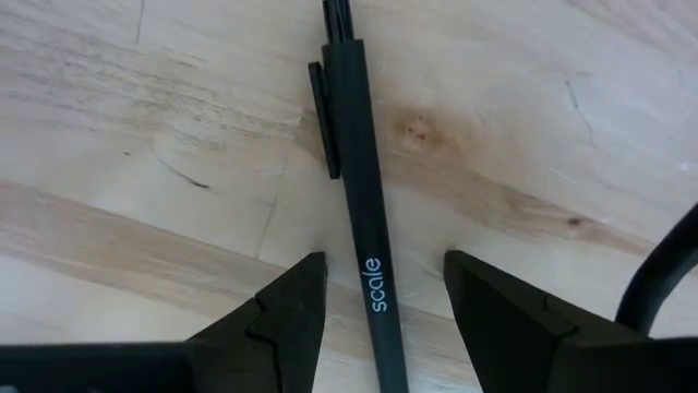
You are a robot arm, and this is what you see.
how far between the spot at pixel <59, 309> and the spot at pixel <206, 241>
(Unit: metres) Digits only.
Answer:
0.057
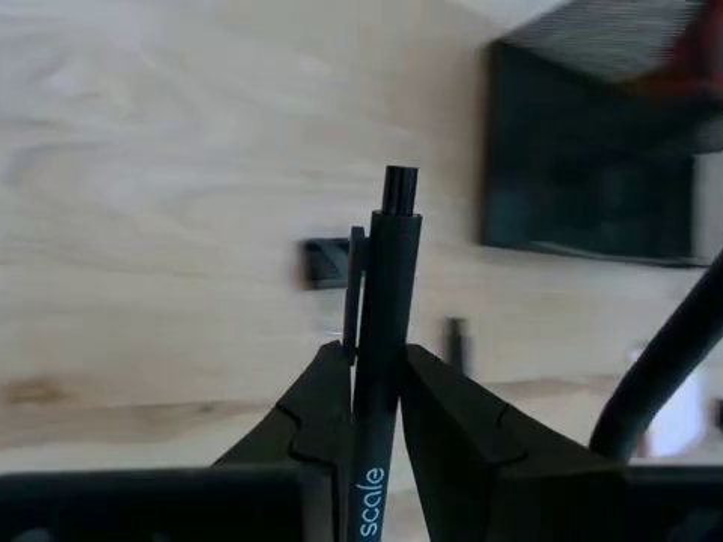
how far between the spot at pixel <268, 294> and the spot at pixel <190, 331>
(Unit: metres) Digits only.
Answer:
0.034
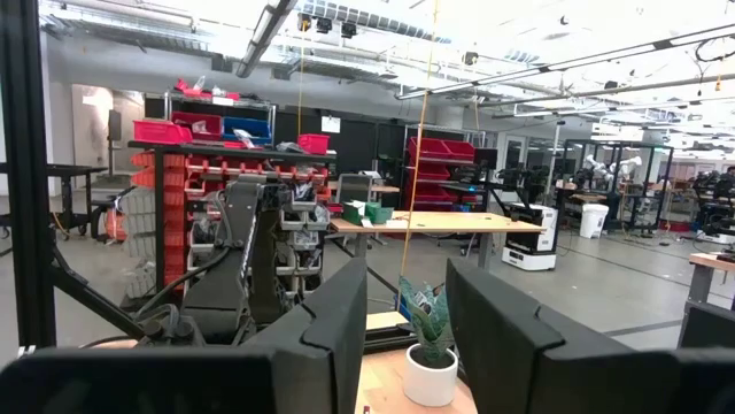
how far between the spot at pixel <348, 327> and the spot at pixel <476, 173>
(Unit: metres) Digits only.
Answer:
5.028
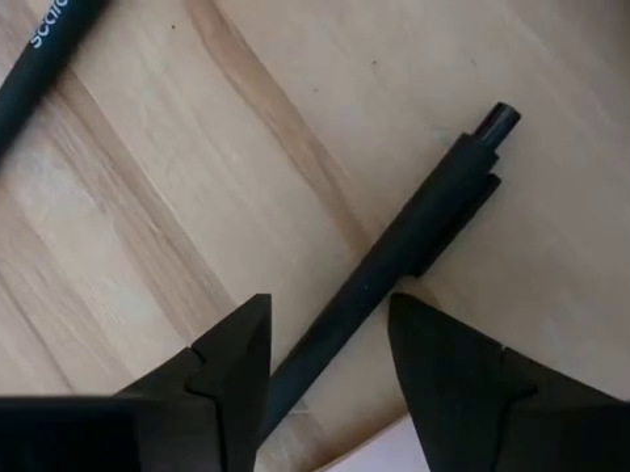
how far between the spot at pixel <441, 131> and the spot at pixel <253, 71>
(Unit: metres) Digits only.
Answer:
0.047
